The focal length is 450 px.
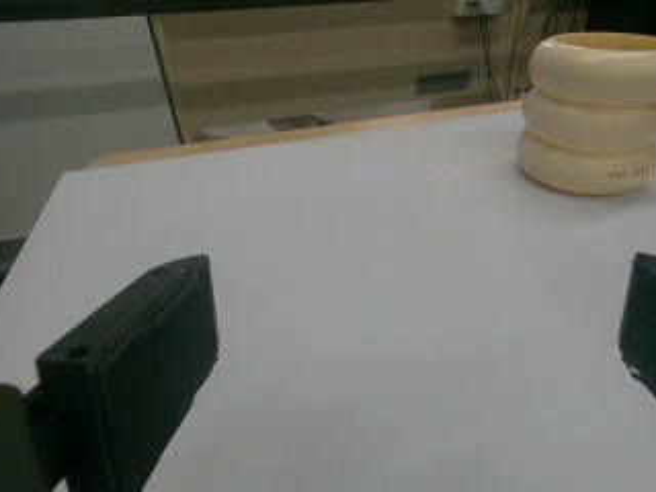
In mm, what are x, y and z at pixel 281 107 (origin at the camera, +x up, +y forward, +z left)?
(452, 1466, 147)

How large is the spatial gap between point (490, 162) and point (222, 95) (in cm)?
119.3

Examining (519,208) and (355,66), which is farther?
(355,66)

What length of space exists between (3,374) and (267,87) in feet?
4.38

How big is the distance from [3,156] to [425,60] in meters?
1.30

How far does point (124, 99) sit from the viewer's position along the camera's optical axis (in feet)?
4.24

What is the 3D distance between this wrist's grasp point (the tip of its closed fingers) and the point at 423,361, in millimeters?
94

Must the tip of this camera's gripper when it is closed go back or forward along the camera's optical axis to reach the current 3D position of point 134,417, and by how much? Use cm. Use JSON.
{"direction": "back", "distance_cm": 4.4}

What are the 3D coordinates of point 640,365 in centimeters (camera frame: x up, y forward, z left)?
(-2.4, 8.2, -6.2)

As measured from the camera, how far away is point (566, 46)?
0.28 m

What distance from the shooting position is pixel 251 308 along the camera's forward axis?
230 millimetres

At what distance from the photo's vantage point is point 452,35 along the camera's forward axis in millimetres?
1467

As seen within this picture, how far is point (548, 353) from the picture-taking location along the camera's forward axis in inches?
7.43

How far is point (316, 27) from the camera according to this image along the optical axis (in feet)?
4.44

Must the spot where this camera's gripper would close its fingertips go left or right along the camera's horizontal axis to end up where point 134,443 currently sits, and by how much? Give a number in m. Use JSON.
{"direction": "left", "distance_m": 0.049}

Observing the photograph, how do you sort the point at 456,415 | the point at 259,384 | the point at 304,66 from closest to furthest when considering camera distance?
the point at 456,415 < the point at 259,384 < the point at 304,66

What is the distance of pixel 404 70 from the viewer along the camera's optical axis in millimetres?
1499

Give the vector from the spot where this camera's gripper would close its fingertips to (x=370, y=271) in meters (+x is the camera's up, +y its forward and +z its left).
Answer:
(-0.008, 0.139, -0.003)

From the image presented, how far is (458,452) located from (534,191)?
22.9 centimetres

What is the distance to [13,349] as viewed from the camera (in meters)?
0.22

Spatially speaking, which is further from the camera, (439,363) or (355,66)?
(355,66)

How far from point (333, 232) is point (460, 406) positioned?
0.477ft

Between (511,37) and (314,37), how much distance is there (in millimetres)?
715

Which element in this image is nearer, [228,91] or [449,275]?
[449,275]

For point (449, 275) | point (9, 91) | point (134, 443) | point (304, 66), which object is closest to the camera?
point (134, 443)

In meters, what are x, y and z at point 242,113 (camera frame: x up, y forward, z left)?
(0.422, 1.443, 0.267)

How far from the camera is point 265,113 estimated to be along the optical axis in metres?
1.46
